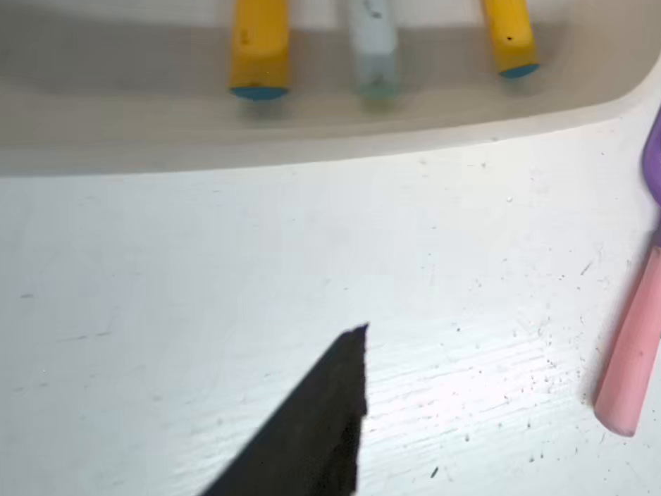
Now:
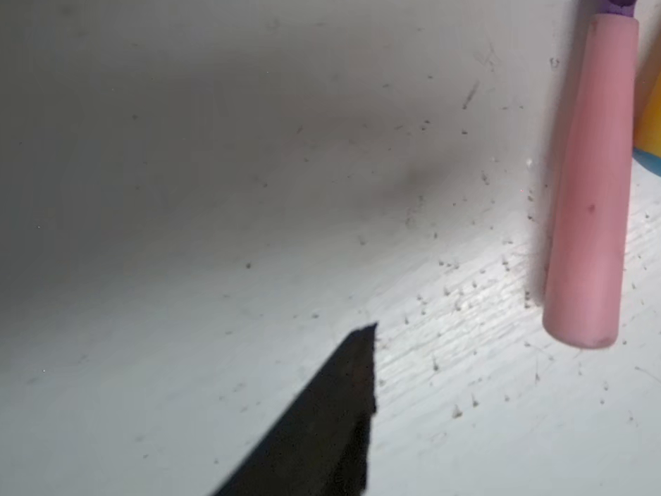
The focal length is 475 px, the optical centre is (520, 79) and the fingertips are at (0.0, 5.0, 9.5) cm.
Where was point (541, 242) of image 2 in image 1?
[598, 365]
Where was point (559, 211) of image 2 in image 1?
[617, 350]
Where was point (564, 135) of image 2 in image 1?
[628, 307]
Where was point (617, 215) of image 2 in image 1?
[650, 361]
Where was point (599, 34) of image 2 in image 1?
[657, 256]
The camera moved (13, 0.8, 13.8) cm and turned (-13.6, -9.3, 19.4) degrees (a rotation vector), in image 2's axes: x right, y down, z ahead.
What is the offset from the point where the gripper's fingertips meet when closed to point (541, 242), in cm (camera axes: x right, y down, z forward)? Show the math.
Same point in image 1: (598, 365)
Lens distortion: small
With the camera's turn undone = (598, 365) rotated by (13.6, 9.3, -19.4) degrees = (737, 190)
Parallax in x = 737 - 541 = 196 px
Pixels from centre = 737 - 520 = 217 px
Depth = (focal length * move right - pixels from centre * move ahead) / parallax = (475 * 13 - 217 * 13.8) / 196 = (6175 - 2994.6) / 196 = 3180.4 / 196 = 16.2 cm
Right of the camera: about 0.7 cm
Down from the camera: about 5.3 cm
From the fingertips = (right, down, depth) - fingertips = (0.7, 5.3, 16.2) - (0.0, 5.0, 9.5) = (0.7, 0.3, 6.7) cm
Would the fingertips close on that exact spot? no
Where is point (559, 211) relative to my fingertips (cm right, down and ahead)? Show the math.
Same point in image 1: (617, 350)
Lens distortion: small
With the camera's turn undone = (617, 350) rotated by (13.6, 9.3, -19.4) degrees = (752, 172)
Parallax in x = 752 - 559 = 193 px
Pixels from centre = 752 - 520 = 232 px
Depth = (focal length * move right - pixels from centre * move ahead) / parallax = (475 * 13 - 232 * 13.8) / 193 = (6175 - 3201.6) / 193 = 2973.4 / 193 = 15.4 cm
Right of the camera: about 1.2 cm
Down from the camera: about 4.0 cm
From the fingertips = (right, down, depth) - fingertips = (1.2, 4.0, 15.4) - (0.0, 5.0, 9.5) = (1.2, -1.0, 5.9) cm
Would the fingertips close on that exact spot? no
